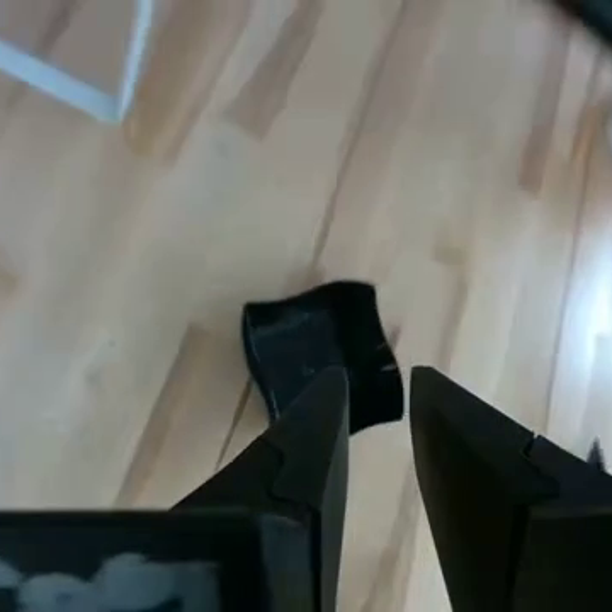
Question: Can you tell how far the plate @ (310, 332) is from the camera?
Answer: About 30.0 cm from the camera.

